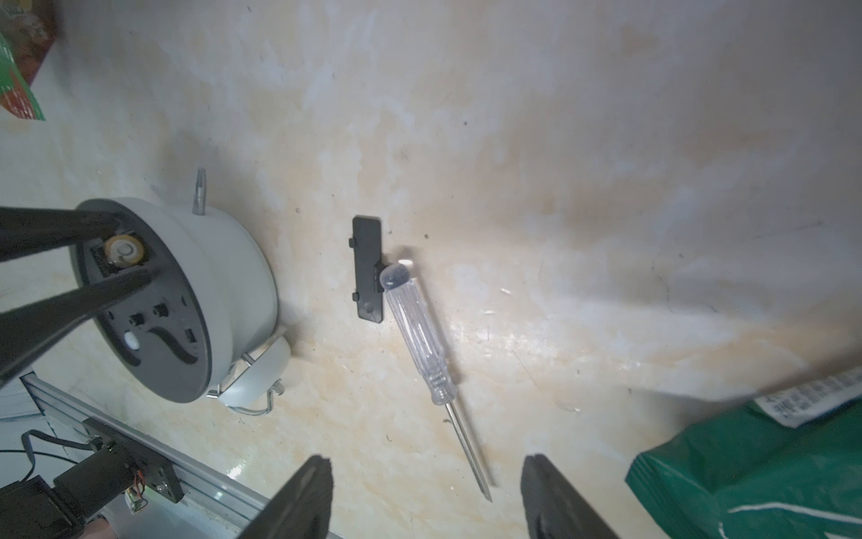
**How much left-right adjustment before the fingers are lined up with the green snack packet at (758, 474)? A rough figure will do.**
That's 11 centimeters right.

